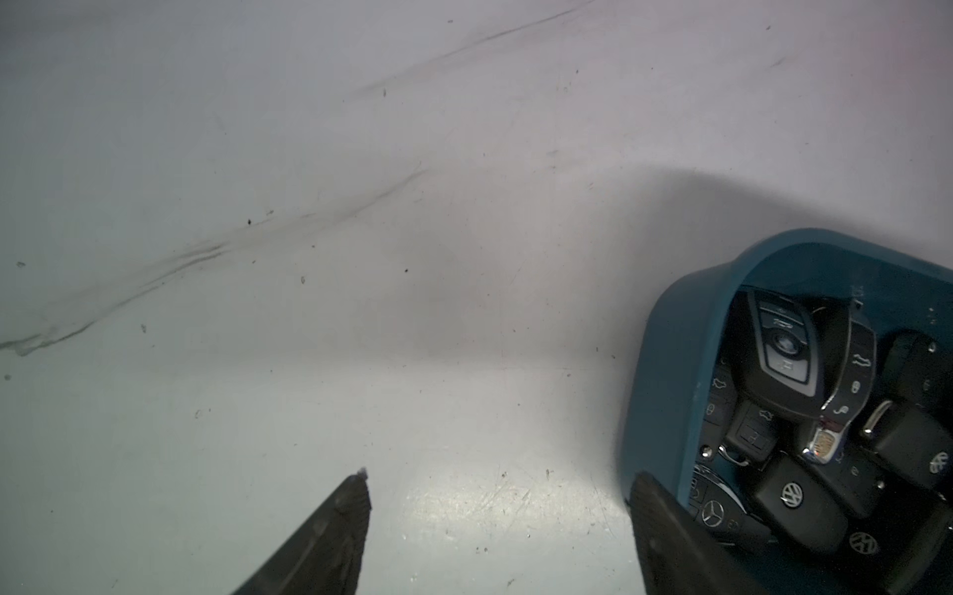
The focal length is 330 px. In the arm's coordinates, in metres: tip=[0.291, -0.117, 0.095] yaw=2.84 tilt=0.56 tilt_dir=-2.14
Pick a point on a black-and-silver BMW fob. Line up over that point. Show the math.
Black-and-silver BMW fob: pixel (779, 377)
Going straight down, the gripper lands at: (462, 412)
Gap right in the picture: about 0.137 m
Gap up in the picture: about 0.021 m
Picture right, in the arm's axes = (cos(yaw), sin(yaw)) = (cos(2.84), sin(2.84)) = (-0.955, 0.297)
Picture up, in the arm's axes = (-sin(yaw), cos(yaw)) = (-0.297, -0.955)
Move = gap right * picture right + gap up * picture up = 0.137 * (-0.955, 0.297) + 0.021 * (-0.297, -0.955) = (-0.137, 0.021) m
Goal = tip + move = (0.291, -0.117) + (-0.137, 0.021) = (0.154, -0.096) m
Distance to move = sqrt((-0.137)^2 + 0.021^2) = 0.139 m
Lined up before moving (within 0.02 m)? 0.139 >= 0.02, so no
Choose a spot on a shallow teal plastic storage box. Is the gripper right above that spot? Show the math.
Shallow teal plastic storage box: pixel (805, 261)
Going straight down, the gripper lands at: (462, 412)
Gap right in the picture: about 0.149 m
Gap up in the picture: about 0.069 m
Picture right, in the arm's axes = (cos(yaw), sin(yaw)) = (cos(2.84), sin(2.84)) = (-0.955, 0.297)
Picture up, in the arm's axes = (-sin(yaw), cos(yaw)) = (-0.297, -0.955)
Move = gap right * picture right + gap up * picture up = 0.149 * (-0.955, 0.297) + 0.069 * (-0.297, -0.955) = (-0.163, -0.022) m
Goal = tip + move = (0.291, -0.117) + (-0.163, -0.022) = (0.128, -0.139) m
Distance to move = sqrt((-0.163)^2 + (-0.022)^2) = 0.164 m
Lined up (within 0.02 m)? 0.164 >= 0.02, so no
